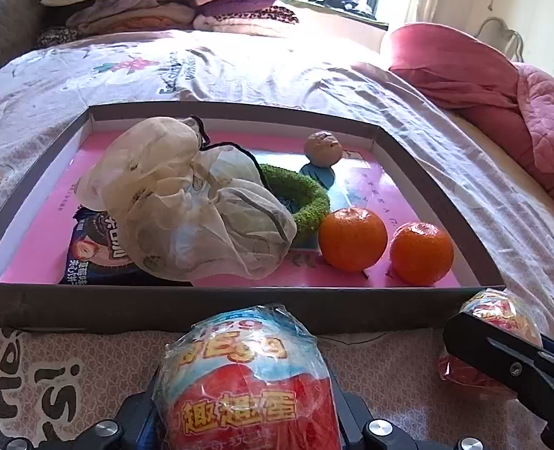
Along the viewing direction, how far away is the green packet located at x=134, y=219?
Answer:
I can't tell, because I don't see any green packet.
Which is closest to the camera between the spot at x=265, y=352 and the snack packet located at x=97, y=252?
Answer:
the spot at x=265, y=352
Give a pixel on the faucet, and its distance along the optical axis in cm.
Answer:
I don't see the faucet anywhere in the frame.
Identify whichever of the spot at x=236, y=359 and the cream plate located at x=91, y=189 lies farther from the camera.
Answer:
This photo doesn't show any cream plate.
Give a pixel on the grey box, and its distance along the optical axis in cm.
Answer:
x=200, y=303, 11.8 cm
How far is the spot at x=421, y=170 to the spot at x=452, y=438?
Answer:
around 21.5 cm
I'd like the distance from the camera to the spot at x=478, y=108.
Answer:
around 65.2 cm
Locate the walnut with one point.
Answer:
x=322, y=149
